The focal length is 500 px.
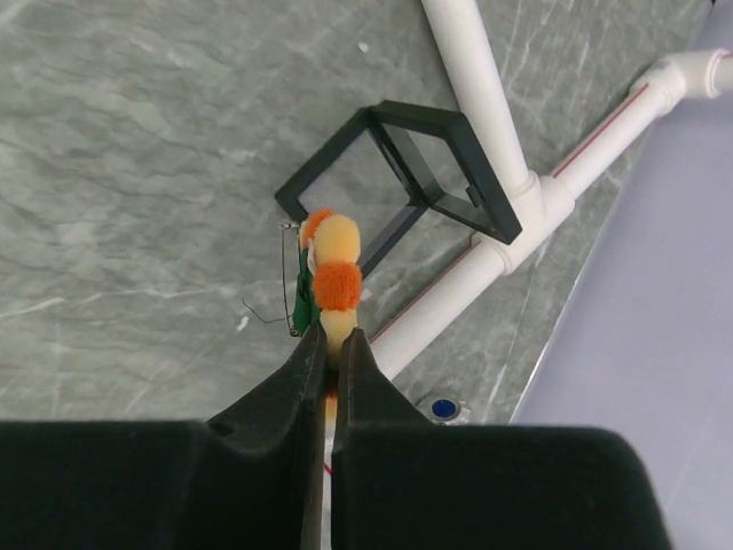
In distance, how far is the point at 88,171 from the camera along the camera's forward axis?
0.652 ft

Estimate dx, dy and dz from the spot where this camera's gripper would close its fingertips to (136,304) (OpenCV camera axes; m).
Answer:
(-0.096, -0.005, 0.074)

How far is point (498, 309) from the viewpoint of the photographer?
1.208 ft

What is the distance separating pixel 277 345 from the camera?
0.27 meters

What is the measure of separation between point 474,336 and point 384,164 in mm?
151

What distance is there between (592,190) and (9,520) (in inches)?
16.74

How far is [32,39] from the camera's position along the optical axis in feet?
0.58

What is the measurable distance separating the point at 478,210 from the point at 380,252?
6.4 centimetres

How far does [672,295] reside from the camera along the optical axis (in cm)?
40.6

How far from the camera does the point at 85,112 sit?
193 millimetres

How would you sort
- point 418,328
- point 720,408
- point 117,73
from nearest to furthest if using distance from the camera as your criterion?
point 117,73, point 418,328, point 720,408

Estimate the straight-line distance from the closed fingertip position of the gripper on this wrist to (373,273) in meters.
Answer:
0.15

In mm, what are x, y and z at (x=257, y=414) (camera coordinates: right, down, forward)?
(-18, 23, 80)

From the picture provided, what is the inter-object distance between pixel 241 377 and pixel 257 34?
0.553 feet

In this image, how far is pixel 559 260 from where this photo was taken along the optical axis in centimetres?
39.4

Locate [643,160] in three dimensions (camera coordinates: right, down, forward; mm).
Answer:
(252, -104, 455)

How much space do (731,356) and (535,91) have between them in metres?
0.24

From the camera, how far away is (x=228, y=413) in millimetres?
81

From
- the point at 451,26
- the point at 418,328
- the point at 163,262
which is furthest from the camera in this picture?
the point at 418,328

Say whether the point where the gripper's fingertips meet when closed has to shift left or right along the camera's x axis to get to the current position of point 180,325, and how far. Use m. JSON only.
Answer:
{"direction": "left", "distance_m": 0.081}

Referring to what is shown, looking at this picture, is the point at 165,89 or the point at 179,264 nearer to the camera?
the point at 165,89

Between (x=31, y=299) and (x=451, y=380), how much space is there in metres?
0.26

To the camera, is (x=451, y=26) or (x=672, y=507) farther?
(x=672, y=507)

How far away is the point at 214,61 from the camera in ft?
0.70

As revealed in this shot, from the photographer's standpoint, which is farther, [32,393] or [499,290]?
[499,290]

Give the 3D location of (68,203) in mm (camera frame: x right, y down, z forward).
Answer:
(-121, -29, 198)

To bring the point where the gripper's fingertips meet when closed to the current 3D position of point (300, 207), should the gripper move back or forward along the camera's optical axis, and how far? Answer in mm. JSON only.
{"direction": "forward", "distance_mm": 102}
